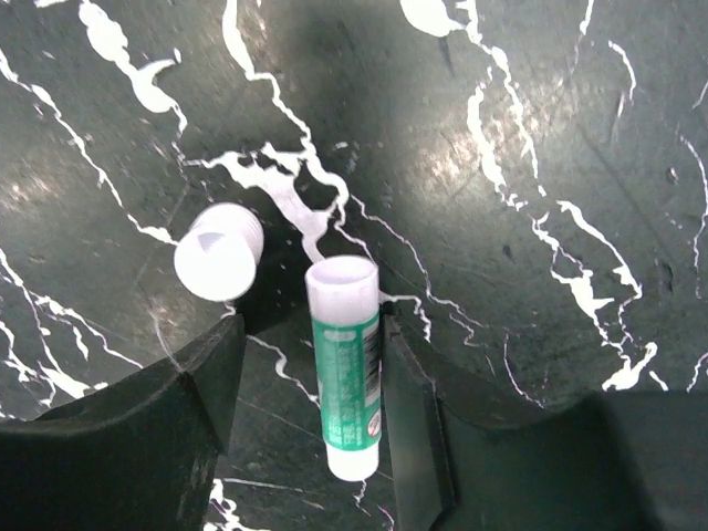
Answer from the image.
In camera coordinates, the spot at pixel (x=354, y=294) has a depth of 12.7 centimeters.
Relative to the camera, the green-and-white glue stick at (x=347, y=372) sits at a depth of 13.7 centimeters.
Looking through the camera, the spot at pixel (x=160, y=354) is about 15.4 centimeters away.
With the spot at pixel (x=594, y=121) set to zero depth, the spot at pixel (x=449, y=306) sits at 2.3 centimeters.
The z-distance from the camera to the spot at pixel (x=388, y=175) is 13.2 centimeters.
